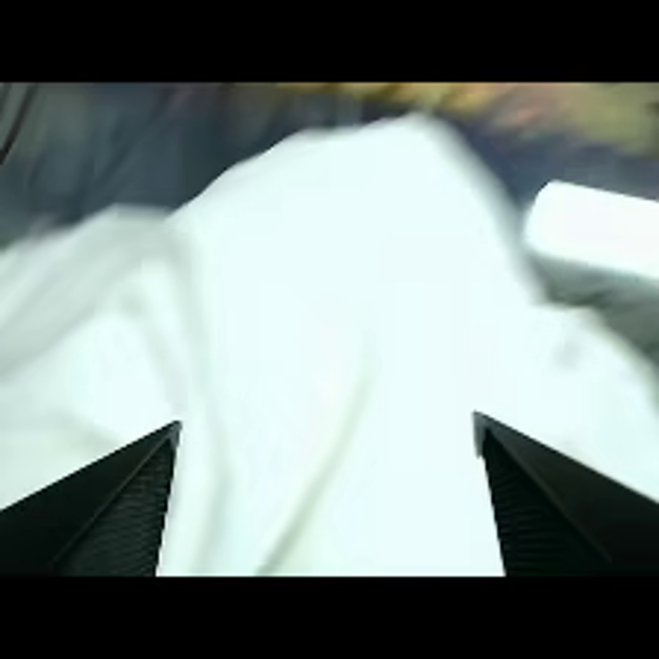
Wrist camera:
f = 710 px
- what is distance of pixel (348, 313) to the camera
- approx. 17 inches
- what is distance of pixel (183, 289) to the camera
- approx. 17 inches
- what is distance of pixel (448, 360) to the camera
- approx. 17 inches
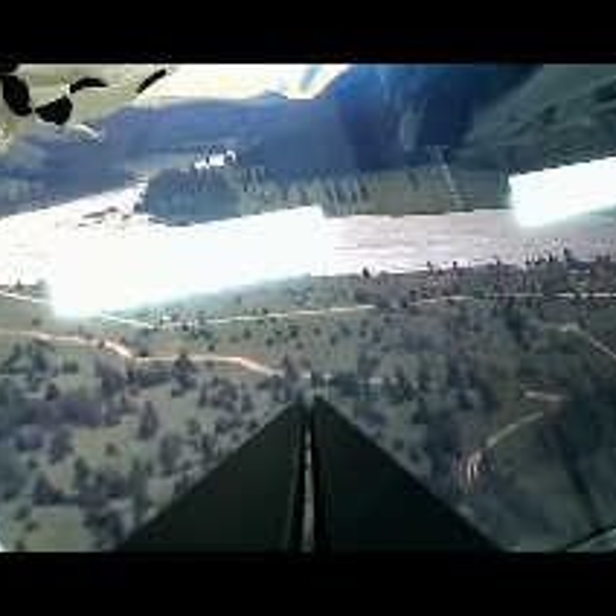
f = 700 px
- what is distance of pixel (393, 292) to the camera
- approx. 22 inches
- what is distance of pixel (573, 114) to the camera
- approx. 28 inches
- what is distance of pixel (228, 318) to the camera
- approx. 20 inches
